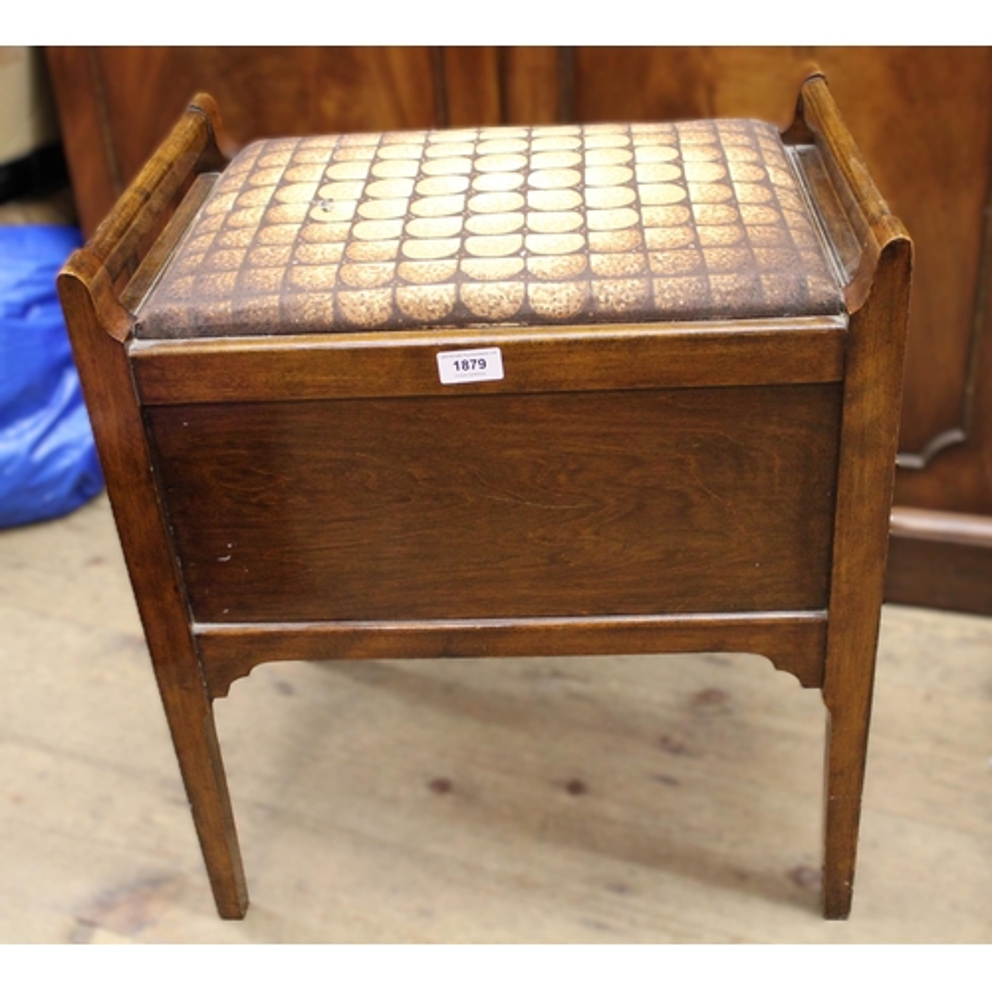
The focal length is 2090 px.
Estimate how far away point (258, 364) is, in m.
1.310
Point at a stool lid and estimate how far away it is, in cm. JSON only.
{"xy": [498, 235], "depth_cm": 137.2}
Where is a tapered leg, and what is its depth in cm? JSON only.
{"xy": [155, 578], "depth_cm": 138.8}
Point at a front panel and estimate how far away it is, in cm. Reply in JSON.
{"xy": [502, 504], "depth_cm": 136.0}
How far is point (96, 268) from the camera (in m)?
1.308
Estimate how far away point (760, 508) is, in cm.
135.5
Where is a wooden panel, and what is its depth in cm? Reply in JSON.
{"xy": [518, 360], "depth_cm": 130.3}
